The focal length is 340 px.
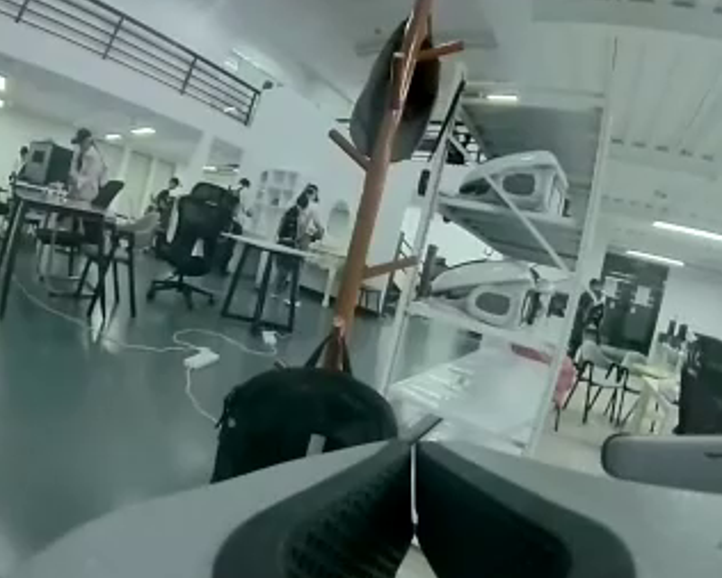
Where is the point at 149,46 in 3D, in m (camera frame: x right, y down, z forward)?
(-3.414, -3.676, 4.336)

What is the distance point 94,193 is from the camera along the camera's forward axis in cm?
281.3

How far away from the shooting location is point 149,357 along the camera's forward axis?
1.997 metres

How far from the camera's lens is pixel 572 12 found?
4.575ft

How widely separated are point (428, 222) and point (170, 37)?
5.911 m

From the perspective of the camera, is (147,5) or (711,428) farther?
(147,5)

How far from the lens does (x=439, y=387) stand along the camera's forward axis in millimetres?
1530

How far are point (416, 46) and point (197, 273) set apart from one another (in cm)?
319.2

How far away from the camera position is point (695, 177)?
2.472 metres

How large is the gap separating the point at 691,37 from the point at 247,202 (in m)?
6.091

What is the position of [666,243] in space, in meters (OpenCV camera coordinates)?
(4.206, -0.608, 3.654)

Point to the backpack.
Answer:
(298, 416)

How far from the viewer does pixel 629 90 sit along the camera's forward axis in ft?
6.546

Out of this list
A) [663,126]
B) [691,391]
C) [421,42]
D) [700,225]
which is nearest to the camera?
[421,42]

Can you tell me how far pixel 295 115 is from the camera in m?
5.803

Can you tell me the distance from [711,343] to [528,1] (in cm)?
207.1

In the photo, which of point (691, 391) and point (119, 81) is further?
point (119, 81)

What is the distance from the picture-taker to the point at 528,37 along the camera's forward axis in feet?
5.703
